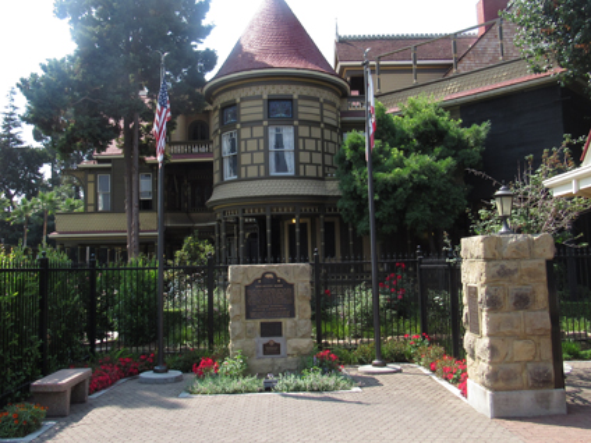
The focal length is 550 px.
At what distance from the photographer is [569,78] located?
56.9 ft

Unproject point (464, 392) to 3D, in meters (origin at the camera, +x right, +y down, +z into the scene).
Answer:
(2.63, 2.65, 8.73)

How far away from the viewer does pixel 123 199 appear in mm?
29010

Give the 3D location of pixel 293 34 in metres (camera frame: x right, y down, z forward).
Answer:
(-0.10, -8.04, 23.45)

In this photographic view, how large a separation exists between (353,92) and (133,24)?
1251 cm

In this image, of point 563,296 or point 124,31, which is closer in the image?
point 563,296

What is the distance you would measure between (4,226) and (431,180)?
176ft

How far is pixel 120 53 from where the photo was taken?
861 inches

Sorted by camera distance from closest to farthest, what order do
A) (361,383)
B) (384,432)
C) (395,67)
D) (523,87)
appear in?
(384,432)
(361,383)
(523,87)
(395,67)

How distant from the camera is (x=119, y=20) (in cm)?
2150

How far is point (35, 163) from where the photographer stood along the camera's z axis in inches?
2469

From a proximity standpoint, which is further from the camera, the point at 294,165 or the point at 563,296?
the point at 294,165

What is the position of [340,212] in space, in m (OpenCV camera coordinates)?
(1.68, -0.35, 20.69)

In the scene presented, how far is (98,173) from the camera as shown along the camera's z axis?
30.1 metres

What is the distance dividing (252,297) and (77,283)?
12.7 ft

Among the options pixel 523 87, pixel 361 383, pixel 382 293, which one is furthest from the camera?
pixel 523 87

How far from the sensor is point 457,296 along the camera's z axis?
10117mm

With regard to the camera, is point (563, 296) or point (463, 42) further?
point (463, 42)

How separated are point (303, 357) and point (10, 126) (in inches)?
2532

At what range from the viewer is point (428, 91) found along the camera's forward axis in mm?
22849

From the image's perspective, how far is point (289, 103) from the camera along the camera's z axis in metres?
22.1

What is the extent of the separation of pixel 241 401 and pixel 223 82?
16.0 meters

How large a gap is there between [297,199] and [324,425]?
570 inches
